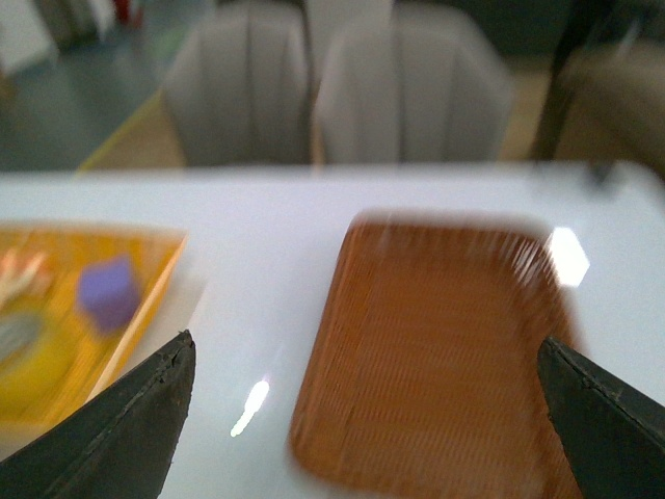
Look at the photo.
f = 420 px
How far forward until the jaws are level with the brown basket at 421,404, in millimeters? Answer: 199 millimeters
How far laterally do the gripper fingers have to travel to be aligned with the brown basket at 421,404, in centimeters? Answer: 7.7 centimeters to the right
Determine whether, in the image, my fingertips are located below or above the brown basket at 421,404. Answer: above
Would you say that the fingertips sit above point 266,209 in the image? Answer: no
